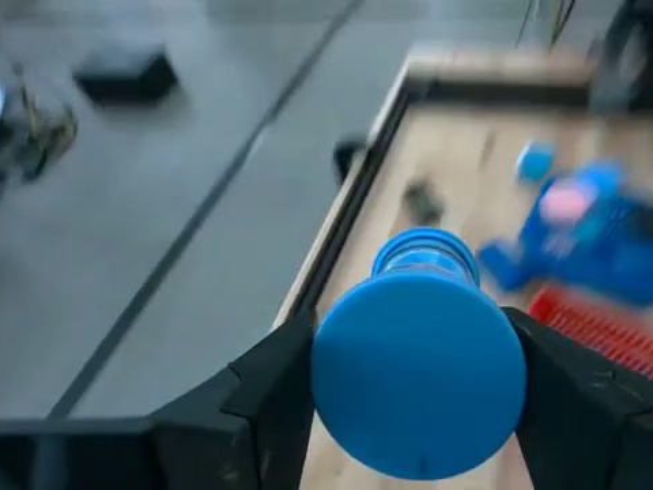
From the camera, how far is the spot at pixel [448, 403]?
8.0 centimeters
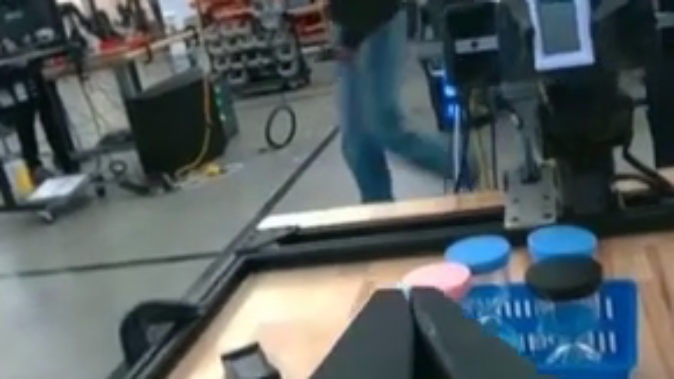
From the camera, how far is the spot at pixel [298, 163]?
447.0 centimeters
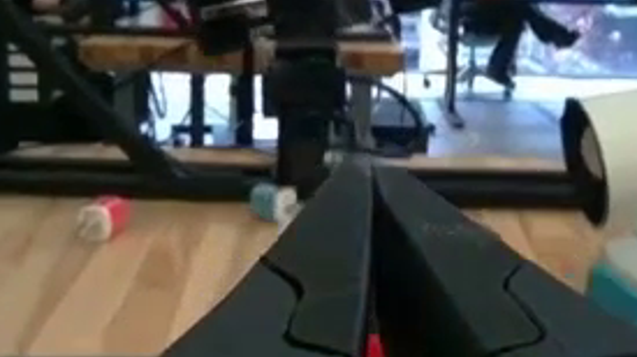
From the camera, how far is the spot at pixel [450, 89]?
396.6 centimeters
